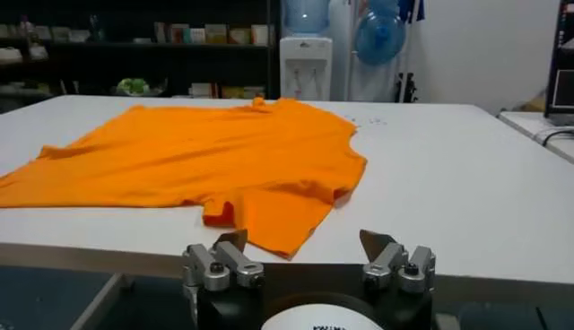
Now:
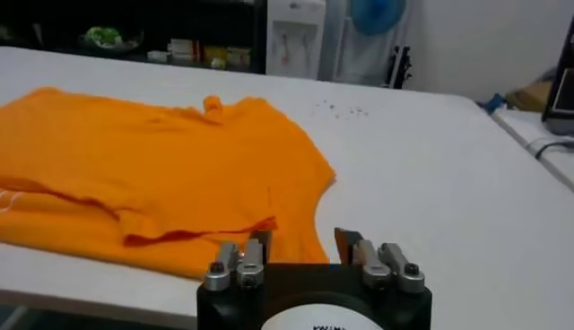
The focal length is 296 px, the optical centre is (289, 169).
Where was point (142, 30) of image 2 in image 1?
[166, 78]
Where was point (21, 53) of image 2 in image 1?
[83, 99]
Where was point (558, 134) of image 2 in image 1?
[561, 125]
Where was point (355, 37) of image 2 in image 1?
[361, 68]
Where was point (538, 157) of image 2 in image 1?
[545, 144]
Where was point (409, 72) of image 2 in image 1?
[415, 95]
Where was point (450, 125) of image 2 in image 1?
[461, 127]
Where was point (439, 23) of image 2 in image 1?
[439, 49]
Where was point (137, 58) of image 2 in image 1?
hidden
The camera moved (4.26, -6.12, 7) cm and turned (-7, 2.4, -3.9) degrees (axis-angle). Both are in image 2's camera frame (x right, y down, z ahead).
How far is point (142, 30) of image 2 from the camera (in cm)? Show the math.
In image 1: (166, 78)
Lens distortion: small
Without the rotation = (166, 78) rotated by (7, -2.4, 3.9) degrees = (153, 25)
Disparity in x = 153 - 142 = 11 px
Pixels from centre = 153 - 289 = -136 px
Depth = (focal length · move right - pixels from centre · move ahead) / disparity = (296 · 4.26 - (-136) · 7) / 11 = (1260.96 - (-952)) / 11 = 2212.96 / 11 = 201.2 cm
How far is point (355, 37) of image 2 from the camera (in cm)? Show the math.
In image 1: (361, 68)
Lens distortion: small
Without the rotation = (361, 68) rotated by (7, -2.4, 3.9) degrees = (359, 32)
Disparity in y = 32 - 37 = -5 px, too small to triangulate
Depth by eye ≈ 188.1 cm
